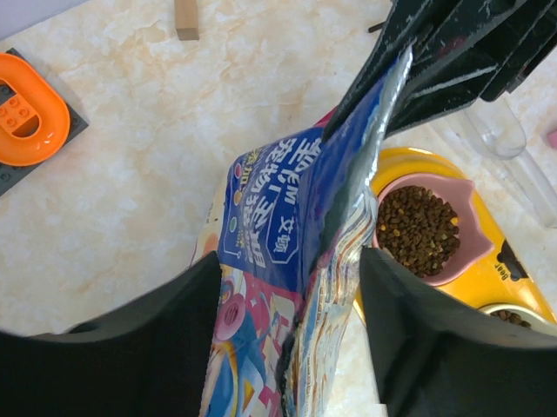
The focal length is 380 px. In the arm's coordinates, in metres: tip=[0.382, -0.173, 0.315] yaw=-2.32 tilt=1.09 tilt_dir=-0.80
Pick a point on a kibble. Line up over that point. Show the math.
Kibble: at (418, 219)
Where the gripper would land: (273, 281)
Offset right in the picture ≈ 0.164 m
Offset up in the picture ≈ 0.069 m
Picture right, in the arm's axes = (cos(yaw), sin(yaw)) = (cos(-2.32), sin(-2.32)) = (-0.681, -0.732)
Picture up, in the arm's axes = (-sin(yaw), cos(yaw)) = (0.732, -0.681)
Move = offset right × picture right + offset up × picture up = 0.164 × (-0.681, -0.732) + 0.069 × (0.732, -0.681) = (-0.061, -0.167) m
Goal = tip + move = (0.382, -0.173) + (-0.061, -0.167) = (0.321, -0.340) m
Length of the move = √((-0.061)² + (-0.167)²) = 0.178 m
Already lined up (within 0.02 m)? 0.178 ≥ 0.02, so no
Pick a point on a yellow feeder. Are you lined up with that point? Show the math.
Yellow feeder: at (495, 282)
Where the gripper would land: (273, 281)
Offset right in the picture ≈ 0.250 m
Offset up in the picture ≈ -0.003 m
Picture right, in the arm's axes = (cos(yaw), sin(yaw)) = (cos(-2.32), sin(-2.32)) = (-0.681, -0.732)
Picture up, in the arm's axes = (-sin(yaw), cos(yaw)) = (0.732, -0.681)
Move = offset right × picture right + offset up × picture up = 0.250 × (-0.681, -0.732) + (-0.003) × (0.732, -0.681) = (-0.172, -0.181) m
Goal = tip + move = (0.382, -0.173) + (-0.172, -0.181) = (0.210, -0.354) m
Length of the move = √((-0.172)² + (-0.181)²) = 0.250 m
Lined up (within 0.02 m)? 0.250 ≥ 0.02, so no
